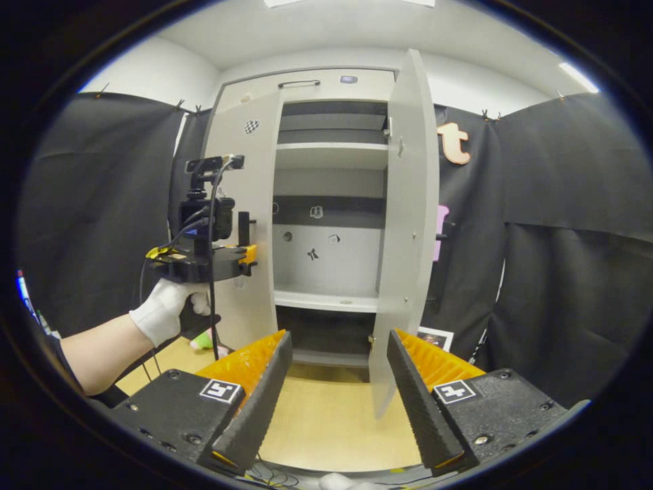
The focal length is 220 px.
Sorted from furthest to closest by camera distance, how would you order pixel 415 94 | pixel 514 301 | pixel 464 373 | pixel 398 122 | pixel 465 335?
pixel 465 335
pixel 514 301
pixel 398 122
pixel 415 94
pixel 464 373

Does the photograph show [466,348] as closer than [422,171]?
No

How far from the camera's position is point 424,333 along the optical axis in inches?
30.30

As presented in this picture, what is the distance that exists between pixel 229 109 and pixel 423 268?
65.6 cm

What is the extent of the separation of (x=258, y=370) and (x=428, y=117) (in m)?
0.31

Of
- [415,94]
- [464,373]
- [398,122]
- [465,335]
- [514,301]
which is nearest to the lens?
[464,373]

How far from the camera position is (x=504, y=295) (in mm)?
897

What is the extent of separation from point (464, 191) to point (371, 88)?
31.24 inches

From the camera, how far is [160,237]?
889 mm

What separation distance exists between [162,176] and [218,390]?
1230 millimetres

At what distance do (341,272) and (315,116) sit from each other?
0.65m

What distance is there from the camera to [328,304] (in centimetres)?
58.0

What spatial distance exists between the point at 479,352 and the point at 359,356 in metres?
1.06

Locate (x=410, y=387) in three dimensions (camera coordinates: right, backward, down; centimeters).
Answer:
(4.0, -7.9, 7.9)

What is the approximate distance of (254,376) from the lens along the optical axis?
0.09m

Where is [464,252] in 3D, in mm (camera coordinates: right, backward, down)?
(718, -971, 38)

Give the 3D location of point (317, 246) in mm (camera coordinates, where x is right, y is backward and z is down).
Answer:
(-33, -844, 7)

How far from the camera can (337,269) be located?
84.8 centimetres

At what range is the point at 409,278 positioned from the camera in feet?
0.89

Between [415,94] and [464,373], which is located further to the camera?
[415,94]

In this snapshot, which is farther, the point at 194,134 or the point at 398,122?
the point at 194,134

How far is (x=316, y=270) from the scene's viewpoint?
863mm

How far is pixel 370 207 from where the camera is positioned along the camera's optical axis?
2.534 feet
